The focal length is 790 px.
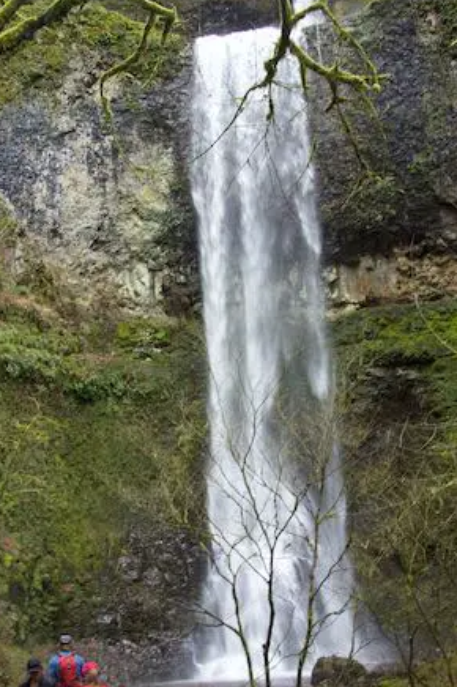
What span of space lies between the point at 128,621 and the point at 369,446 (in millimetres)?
6349

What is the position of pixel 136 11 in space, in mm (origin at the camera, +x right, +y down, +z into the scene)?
(-2938, -10544, 25294)

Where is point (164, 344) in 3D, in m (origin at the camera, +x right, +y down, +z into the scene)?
(-1.65, 0.02, 20.45)

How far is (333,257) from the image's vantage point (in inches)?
818

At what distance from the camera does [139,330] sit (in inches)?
815

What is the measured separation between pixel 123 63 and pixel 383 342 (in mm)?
13735

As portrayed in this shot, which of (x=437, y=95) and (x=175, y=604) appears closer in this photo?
(x=175, y=604)

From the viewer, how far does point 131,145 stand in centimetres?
2162

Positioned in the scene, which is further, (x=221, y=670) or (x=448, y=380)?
(x=448, y=380)

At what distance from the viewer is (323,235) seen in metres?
20.7

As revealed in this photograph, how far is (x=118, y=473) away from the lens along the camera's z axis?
1702 cm

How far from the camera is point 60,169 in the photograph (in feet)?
69.2

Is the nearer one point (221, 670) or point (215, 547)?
point (221, 670)

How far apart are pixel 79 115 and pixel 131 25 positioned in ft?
45.8

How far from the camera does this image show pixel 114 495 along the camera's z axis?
54.5 feet

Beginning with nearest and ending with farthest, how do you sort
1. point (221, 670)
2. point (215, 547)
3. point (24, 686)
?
1. point (24, 686)
2. point (221, 670)
3. point (215, 547)

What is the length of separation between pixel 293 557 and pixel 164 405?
15.6ft

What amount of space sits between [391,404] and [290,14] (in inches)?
542

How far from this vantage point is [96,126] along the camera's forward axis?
21.5 m

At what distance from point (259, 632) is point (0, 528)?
528 centimetres

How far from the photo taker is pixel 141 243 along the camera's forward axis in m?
21.4

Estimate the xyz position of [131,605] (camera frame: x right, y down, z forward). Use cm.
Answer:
(-185, 502, 1505)

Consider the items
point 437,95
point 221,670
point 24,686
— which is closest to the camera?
point 24,686
